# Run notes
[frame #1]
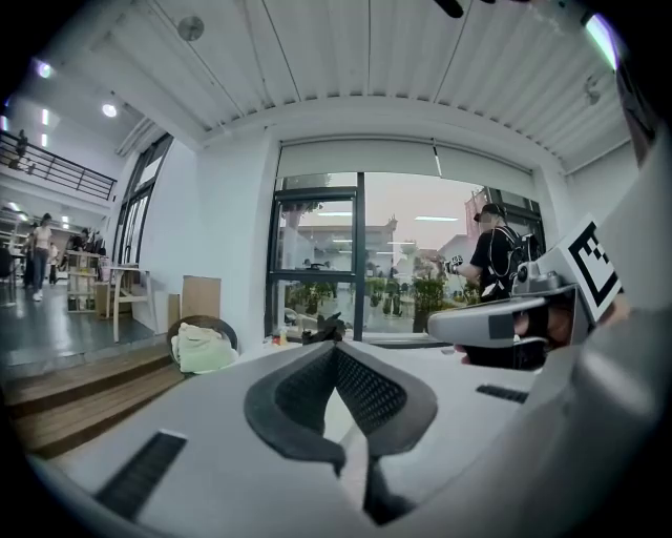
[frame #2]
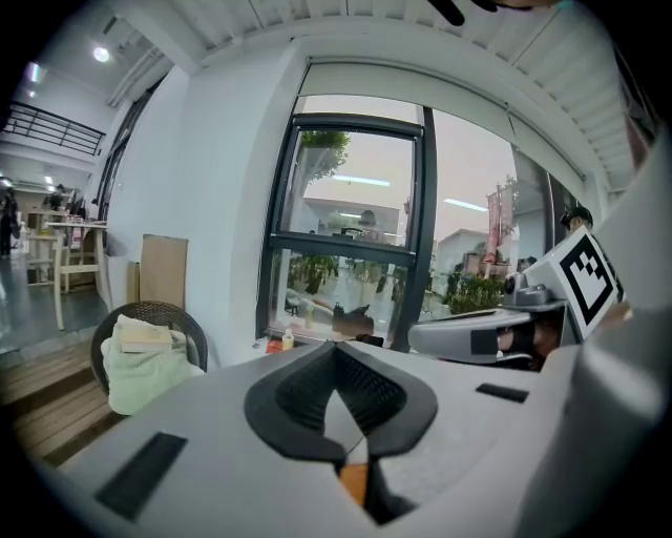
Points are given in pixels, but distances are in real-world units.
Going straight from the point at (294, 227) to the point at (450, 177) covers 1.0 m.
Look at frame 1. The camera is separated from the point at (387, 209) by 1.5 m.
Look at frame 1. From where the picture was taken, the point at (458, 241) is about 1.4 m away.
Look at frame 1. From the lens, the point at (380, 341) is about 1.4 m away.
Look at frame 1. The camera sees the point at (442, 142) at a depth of 1.3 m.
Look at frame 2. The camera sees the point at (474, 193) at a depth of 0.8 m.
